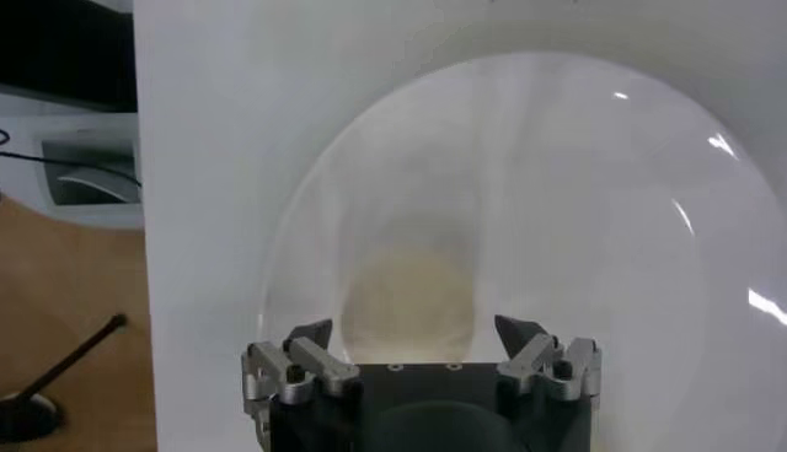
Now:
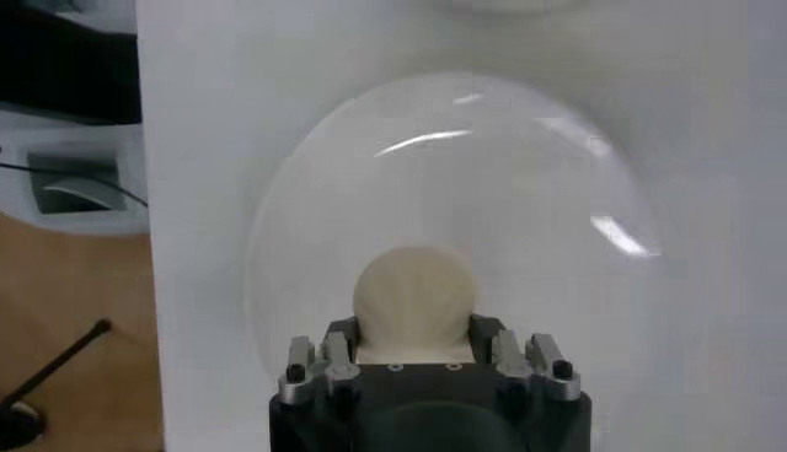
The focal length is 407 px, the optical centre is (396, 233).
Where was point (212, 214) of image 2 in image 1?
[222, 229]
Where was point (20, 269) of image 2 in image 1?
[38, 260]
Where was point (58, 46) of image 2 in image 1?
[70, 26]
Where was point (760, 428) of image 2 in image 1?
out of view
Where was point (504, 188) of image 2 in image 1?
[597, 206]
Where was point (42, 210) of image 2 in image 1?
[56, 202]
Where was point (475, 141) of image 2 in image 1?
[562, 144]
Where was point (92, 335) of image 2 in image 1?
[109, 329]
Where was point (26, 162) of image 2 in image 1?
[40, 152]
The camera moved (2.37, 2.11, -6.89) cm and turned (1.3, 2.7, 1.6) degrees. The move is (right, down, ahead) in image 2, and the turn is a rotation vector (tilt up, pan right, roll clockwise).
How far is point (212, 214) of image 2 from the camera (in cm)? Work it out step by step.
In image 1: (222, 229)
Lens distortion: small
Without the rotation = (222, 229) rotated by (-1.3, -2.7, -1.6) degrees = (199, 243)
Shift in y = 243 - 214 = 29 px
Pixels from centre = 243 - 233 = 10 px
Depth = (focal length * move down - pixels from centre * move ahead) / shift = (407 * 2.11 - 10 * (-6.89)) / 29 = (858.77 - (-68.9)) / 29 = 927.67 / 29 = 32.0 cm
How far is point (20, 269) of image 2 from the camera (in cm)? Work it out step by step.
In image 1: (38, 260)
Lens distortion: small
Without the rotation = (38, 260) rotated by (-1.3, -2.7, -1.6) degrees = (3, 281)
Shift in x = 3 - 20 = -17 px
Pixels from centre = 3 - 396 = -393 px
Depth = (focal length * move right - pixels from centre * move ahead) / shift = (407 * 2.37 - (-393) * (-6.89)) / (-17) = (964.59 - 2707.77) / (-17) = -1743.18 / (-17) = 102.5 cm
